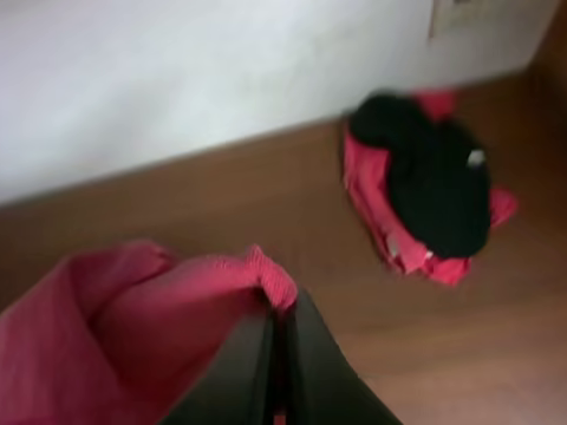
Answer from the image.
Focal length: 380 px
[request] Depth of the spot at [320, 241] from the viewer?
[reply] About 25.7 in.
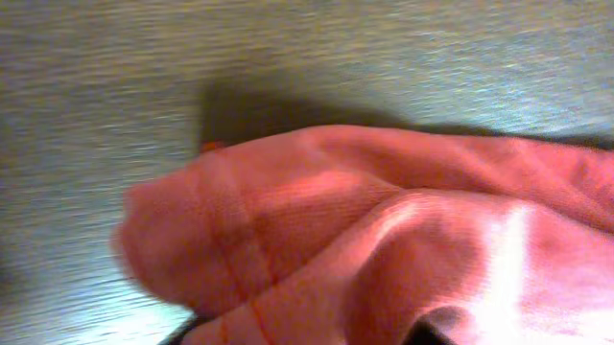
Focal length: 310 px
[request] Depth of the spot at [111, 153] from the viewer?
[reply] About 3.0 in.
